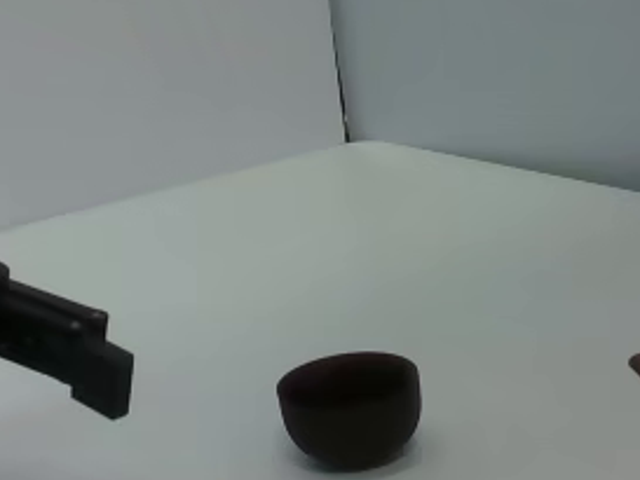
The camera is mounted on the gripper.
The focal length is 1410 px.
The camera depth at the point at [366, 139] is 102.0 cm.
The estimated distance from the point at [507, 237] to the point at [587, 115] is 12.4 cm.
In this image, the depth of the point at [198, 113] is roughly 95.5 cm.
Straight-line distance, the point at [198, 113] to the point at [570, 111]: 25.7 cm.
The range from the camera to the point at [334, 73] is 101.0 cm.
From where the picture was taken, the point at [570, 111] is about 84.2 cm away.
Comparing how far the point at [320, 366] and the point at [587, 115] are from the camera, the farther is the point at [587, 115].
The camera sees the point at [507, 237] at a depth of 74.9 cm.
